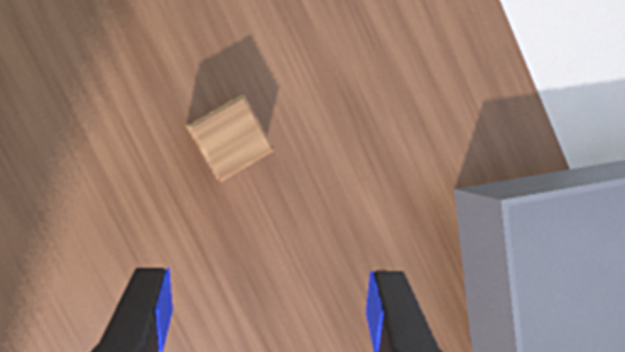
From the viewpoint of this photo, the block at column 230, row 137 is 0.224 m away.
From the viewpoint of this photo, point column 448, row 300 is 0.286 m away.
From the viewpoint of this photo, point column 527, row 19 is 0.284 m away.
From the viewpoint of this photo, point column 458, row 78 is 0.277 m away.
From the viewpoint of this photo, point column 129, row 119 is 0.238 m away.
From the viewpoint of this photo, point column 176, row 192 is 0.246 m away.
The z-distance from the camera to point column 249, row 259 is 0.258 m.
